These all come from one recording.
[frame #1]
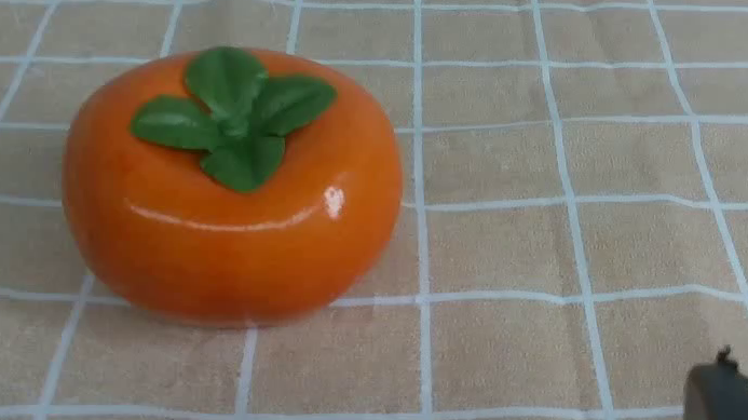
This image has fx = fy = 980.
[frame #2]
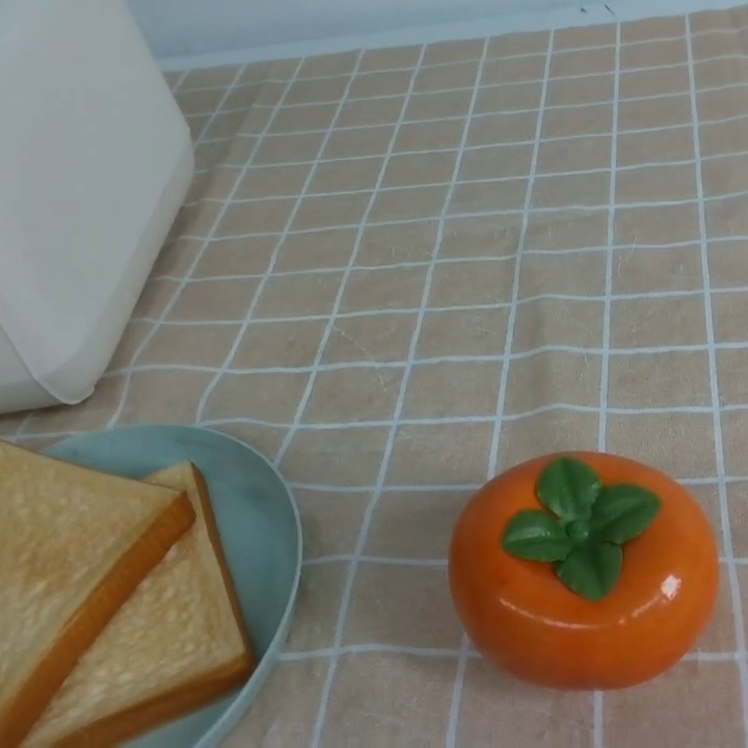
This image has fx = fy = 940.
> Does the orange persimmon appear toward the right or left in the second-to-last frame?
left
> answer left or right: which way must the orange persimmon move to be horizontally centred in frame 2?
left
